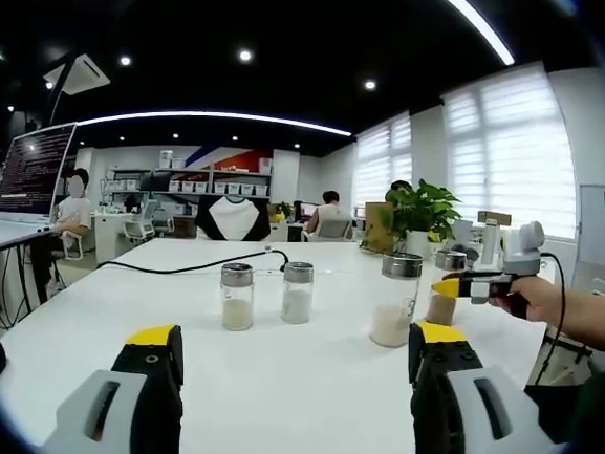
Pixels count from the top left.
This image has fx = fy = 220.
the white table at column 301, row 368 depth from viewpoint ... 0.21 meters
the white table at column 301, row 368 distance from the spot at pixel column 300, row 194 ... 5.46 meters
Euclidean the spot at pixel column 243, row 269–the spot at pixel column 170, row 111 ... 3.74 meters
